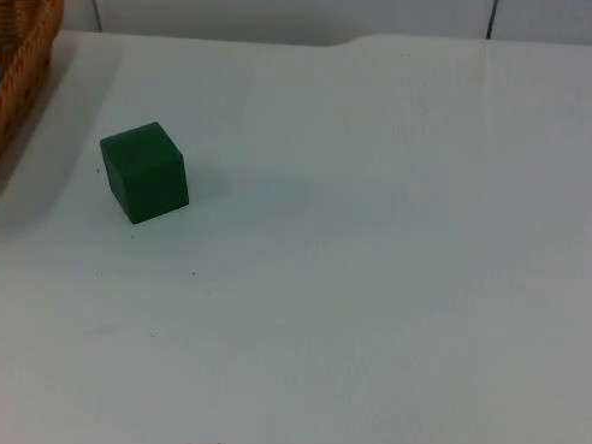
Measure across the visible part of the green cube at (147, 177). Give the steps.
True span: about 6.7 cm
Opposite edges: (132, 130), (160, 215)
Span in the image = sqrt((160 - 132)^2 + (215 - 130)^2) = 89 px
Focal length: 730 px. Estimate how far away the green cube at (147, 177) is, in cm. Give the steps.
Distance from the camera = focal length * true span / span in the image = 730 * 6.7 / 89 = 55.0 cm
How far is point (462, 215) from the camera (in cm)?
56.5
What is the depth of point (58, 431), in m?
0.45
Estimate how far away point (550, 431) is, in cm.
44.2
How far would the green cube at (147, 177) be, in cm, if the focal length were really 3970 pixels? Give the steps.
Distance from the camera = focal length * true span / span in the image = 3970 * 6.7 / 89 = 298.9 cm
